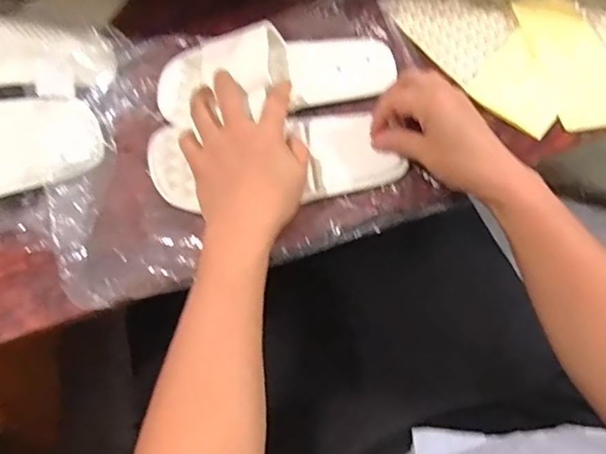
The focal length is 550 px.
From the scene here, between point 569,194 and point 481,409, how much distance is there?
931 mm

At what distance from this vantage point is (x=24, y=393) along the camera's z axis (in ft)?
2.944

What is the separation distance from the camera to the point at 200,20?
70.2cm

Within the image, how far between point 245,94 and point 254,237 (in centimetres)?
15.0

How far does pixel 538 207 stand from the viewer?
0.437 meters

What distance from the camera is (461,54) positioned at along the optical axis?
1.900 feet

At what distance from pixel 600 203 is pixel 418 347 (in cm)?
89.6

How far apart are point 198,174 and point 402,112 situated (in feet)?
0.592

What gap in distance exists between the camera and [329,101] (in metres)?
0.542

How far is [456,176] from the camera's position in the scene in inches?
17.91

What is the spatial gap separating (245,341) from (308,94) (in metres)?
0.265

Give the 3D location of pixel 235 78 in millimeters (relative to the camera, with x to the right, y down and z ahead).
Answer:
(-62, -138, 513)

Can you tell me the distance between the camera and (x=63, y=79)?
0.529 metres

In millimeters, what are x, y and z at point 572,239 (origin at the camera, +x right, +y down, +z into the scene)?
(213, 10, 432)

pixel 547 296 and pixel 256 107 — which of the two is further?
pixel 256 107

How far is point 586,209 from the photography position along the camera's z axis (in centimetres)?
122.2

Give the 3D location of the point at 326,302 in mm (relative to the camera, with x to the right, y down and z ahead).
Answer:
(25, 77, 561)

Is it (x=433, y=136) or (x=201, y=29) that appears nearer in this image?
(x=433, y=136)

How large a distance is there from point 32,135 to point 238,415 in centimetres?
32.7

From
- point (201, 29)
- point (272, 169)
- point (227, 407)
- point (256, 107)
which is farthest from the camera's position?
point (201, 29)

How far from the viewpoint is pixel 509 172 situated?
0.444 m

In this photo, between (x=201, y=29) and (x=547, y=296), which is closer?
(x=547, y=296)

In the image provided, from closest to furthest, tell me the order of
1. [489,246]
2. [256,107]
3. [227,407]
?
[227,407], [256,107], [489,246]
